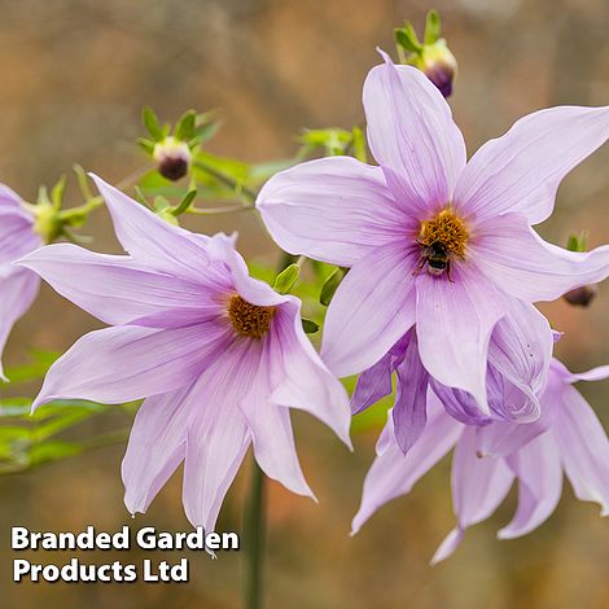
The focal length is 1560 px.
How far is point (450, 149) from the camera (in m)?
0.601
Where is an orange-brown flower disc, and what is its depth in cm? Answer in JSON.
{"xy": [445, 232], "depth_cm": 61.8}
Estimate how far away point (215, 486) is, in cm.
60.8
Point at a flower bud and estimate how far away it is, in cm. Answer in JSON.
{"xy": [437, 65], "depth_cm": 71.0}
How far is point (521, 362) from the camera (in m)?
0.591
